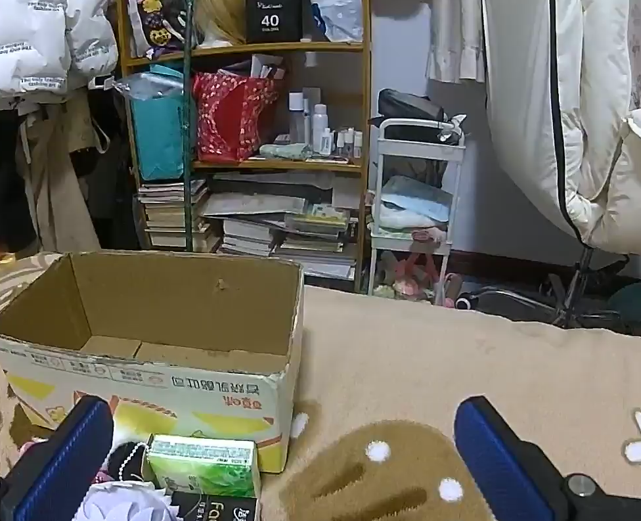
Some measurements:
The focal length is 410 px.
What's the range from the camera to the green tissue pack at (203,464) (centimetres)? Answer in JSON. -> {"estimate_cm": 24.1}
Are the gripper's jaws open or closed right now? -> Wide open
Which is the far one, the spot at pixel (182,245) or the cluttered shelf at (246,110)? Answer in JSON. -> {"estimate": "spot at pixel (182,245)"}
Quick one: the spot at pixel (245,275) nearer the lens than the spot at pixel (117,179)? Answer in JSON. -> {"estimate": true}
Is the spot at pixel (393,255) more distant from the camera than 80 cm? Answer in JSON. -> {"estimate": true}
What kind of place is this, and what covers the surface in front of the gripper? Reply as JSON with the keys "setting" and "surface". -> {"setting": "a cluttered room in a home", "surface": "a beige blanket or cloth with brown and white patches"}
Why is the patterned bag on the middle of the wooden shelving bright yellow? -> The patterned bag on that shelving is actually red, not yellow.
